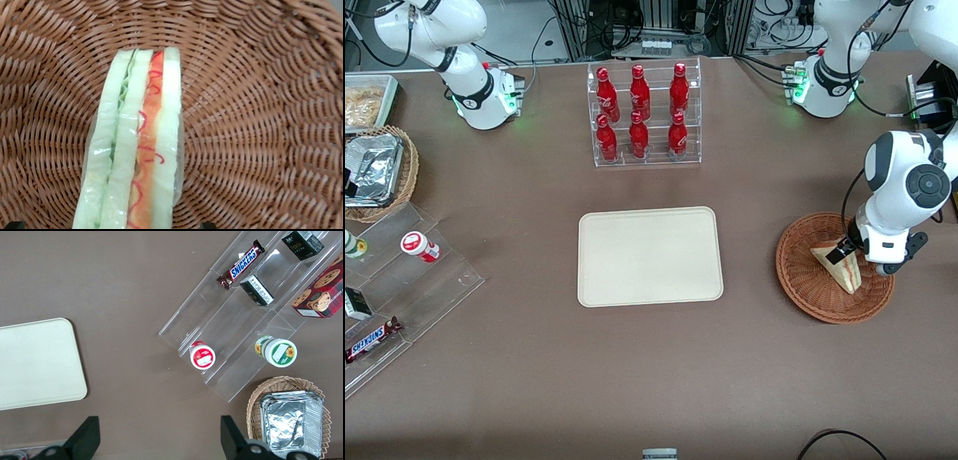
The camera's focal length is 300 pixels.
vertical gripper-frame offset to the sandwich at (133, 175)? up by 3 centimeters
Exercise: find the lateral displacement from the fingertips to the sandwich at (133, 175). right by 1 centimeter
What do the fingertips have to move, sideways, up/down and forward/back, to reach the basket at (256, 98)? right by 10 centimeters, up by 7 centimeters and forward by 7 centimeters
